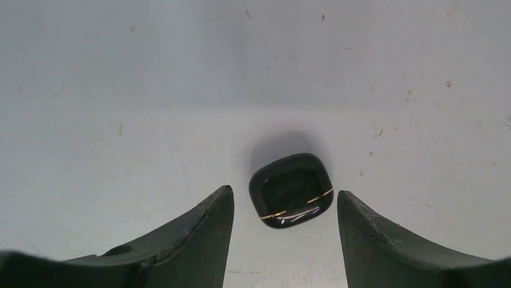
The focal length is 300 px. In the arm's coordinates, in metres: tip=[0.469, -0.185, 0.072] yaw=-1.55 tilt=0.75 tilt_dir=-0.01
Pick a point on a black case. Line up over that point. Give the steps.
Black case: pixel (292, 190)
Going straight down, the gripper lands at: (281, 180)
Error right in the image ≈ 0.006 m
Error up in the image ≈ -0.006 m
Image right, in the arm's axes = (cos(yaw), sin(yaw)) = (cos(-1.55), sin(-1.55)) = (0.021, -1.000)
Image up, in the arm's axes = (-sin(yaw), cos(yaw)) = (1.000, 0.021)
Move = error right * image right + error up * image up = 0.006 * (0.021, -1.000) + (-0.006) * (1.000, 0.021) = (-0.006, -0.006) m
Target = tip + move = (0.469, -0.185) + (-0.006, -0.006) = (0.463, -0.191) m
Distance to move = sqrt((-0.006)^2 + (-0.006)^2) = 0.008 m
Already lined up (within 0.02 m)? 0.008 < 0.02, so yes
